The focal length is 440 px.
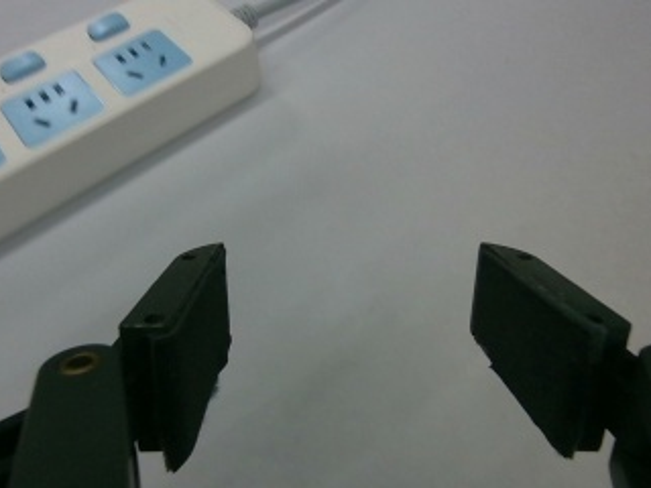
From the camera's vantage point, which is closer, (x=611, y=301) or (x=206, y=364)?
(x=206, y=364)

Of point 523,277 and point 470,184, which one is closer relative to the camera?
point 523,277

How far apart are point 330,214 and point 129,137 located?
3.65 inches

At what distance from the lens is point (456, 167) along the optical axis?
0.20 m

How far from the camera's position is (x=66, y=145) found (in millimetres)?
170

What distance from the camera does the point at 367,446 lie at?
14.0 cm

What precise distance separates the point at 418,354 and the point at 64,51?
0.20 metres

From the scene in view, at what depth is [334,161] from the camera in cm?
20.1

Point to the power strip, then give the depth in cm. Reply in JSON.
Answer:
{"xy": [55, 116], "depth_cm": 17.5}

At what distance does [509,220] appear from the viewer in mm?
184

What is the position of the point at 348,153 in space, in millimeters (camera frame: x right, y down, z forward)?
(11, -42, 203)

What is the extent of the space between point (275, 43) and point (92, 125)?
116 mm

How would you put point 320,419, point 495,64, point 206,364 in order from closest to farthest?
point 206,364
point 320,419
point 495,64

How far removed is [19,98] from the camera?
0.18 metres

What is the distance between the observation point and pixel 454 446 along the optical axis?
140 millimetres

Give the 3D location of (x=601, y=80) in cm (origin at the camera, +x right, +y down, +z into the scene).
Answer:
(14.1, -8.4, 22.7)

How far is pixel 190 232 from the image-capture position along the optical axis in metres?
0.18

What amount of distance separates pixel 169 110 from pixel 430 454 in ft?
0.56
